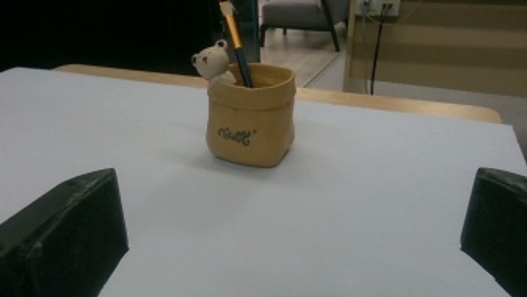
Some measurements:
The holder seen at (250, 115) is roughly 7.5 centimeters across.
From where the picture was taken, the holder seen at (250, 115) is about 28.9 centimeters away.
